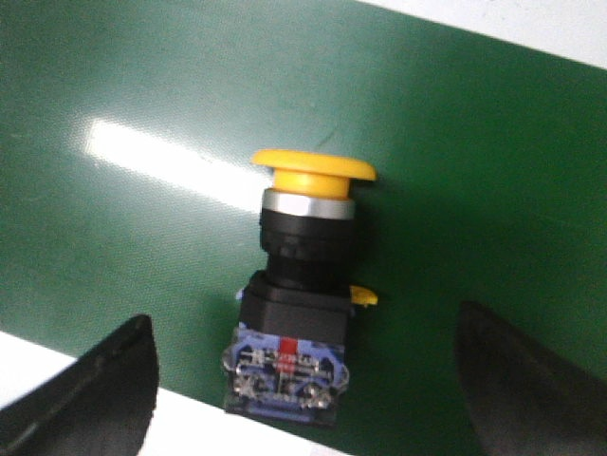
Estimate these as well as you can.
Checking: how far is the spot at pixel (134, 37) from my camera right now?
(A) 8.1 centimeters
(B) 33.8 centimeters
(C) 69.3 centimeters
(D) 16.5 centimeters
(D) 16.5 centimeters
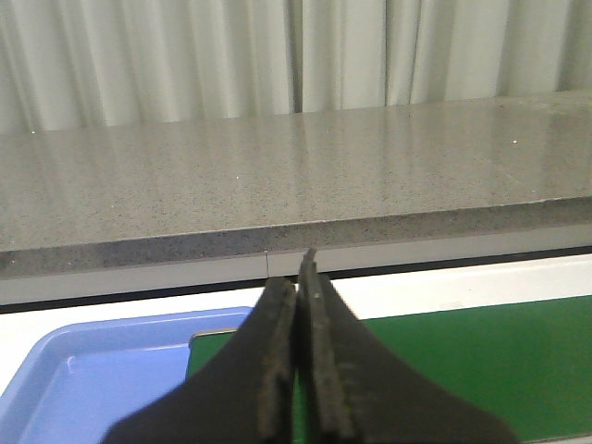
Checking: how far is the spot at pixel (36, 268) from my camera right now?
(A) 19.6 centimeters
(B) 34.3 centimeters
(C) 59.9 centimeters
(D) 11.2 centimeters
(C) 59.9 centimeters
